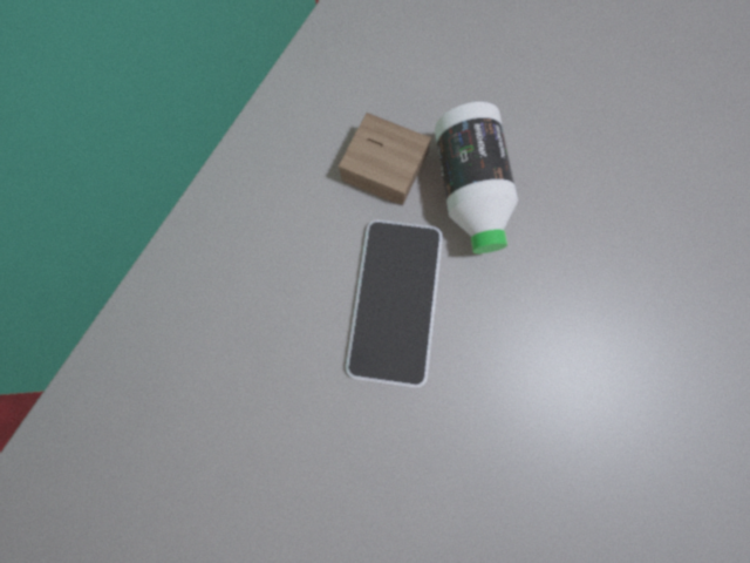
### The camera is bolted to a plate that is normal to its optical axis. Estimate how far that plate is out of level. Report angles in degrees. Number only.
12

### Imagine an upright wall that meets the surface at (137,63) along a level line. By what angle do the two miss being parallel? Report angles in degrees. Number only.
0

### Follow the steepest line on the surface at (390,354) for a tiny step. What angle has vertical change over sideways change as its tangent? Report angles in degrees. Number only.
0

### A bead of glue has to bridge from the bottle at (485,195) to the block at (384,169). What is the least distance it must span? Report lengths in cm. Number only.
0.5

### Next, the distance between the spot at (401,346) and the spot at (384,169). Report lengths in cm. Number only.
16.5

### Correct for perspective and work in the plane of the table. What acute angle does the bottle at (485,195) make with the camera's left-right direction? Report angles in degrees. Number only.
83

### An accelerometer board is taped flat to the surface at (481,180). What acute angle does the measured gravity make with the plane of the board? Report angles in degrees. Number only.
78

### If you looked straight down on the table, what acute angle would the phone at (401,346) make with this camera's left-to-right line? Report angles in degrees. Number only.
82

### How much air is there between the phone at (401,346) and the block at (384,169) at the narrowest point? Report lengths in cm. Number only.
2.0

